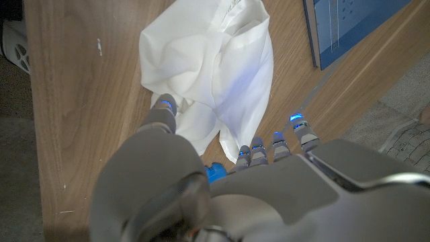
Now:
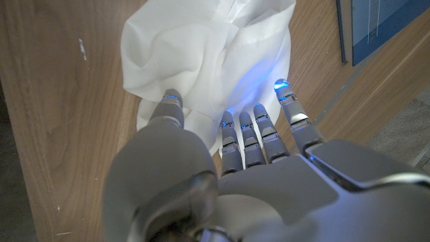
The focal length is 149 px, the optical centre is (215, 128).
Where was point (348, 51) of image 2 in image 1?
[317, 58]
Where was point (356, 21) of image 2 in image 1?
[320, 34]
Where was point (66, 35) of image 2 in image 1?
[87, 35]
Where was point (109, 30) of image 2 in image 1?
[122, 32]
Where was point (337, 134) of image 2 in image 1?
[313, 129]
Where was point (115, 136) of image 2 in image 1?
[120, 122]
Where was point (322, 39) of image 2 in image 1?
[295, 47]
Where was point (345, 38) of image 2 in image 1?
[314, 47]
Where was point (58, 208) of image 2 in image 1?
[64, 186]
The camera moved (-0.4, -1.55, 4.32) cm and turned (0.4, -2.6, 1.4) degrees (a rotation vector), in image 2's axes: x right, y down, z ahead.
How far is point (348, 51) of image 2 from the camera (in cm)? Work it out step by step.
In image 1: (317, 58)
Lens distortion: small, but non-square pixels can throw off triangulation
Depth by eye ≈ 23.0 cm
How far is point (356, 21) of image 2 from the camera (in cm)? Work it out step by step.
In image 1: (320, 34)
Lens distortion: small, but non-square pixels can throw off triangulation
Depth by eye ≈ 19.8 cm
